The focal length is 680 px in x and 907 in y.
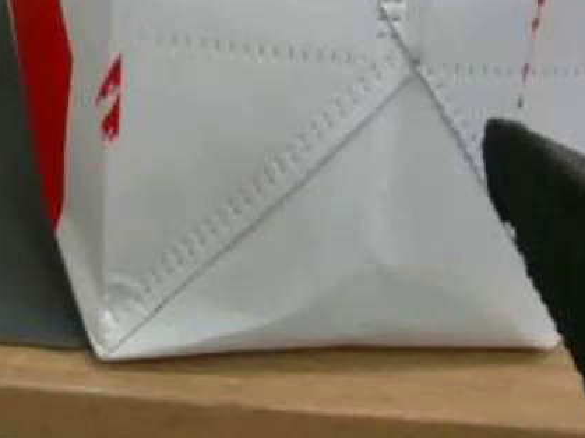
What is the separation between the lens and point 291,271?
0.268 meters

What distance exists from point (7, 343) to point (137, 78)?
3.89 inches

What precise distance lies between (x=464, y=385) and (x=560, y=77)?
0.102 meters

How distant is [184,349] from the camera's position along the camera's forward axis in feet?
0.864

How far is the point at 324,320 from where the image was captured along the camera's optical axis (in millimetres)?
275

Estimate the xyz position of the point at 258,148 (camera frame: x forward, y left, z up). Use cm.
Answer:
(25.1, 1.3, 1.9)

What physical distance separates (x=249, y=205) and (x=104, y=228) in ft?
0.179

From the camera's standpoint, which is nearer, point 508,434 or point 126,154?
point 126,154

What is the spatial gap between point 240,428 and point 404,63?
122 mm

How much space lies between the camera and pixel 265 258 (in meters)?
0.264

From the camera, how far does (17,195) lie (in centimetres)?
32.1

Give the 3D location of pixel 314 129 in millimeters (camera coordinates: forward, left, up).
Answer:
(256, -7, 25)

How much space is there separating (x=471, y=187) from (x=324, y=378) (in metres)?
0.081

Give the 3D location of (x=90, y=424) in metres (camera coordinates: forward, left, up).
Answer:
(0.259, 0.079, -0.060)

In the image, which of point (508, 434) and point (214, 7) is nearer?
point (214, 7)

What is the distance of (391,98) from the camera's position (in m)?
0.262

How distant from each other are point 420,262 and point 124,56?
13.5cm

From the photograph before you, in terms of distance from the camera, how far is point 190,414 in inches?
10.53

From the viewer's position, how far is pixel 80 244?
25.9 centimetres

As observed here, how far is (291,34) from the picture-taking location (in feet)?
0.797
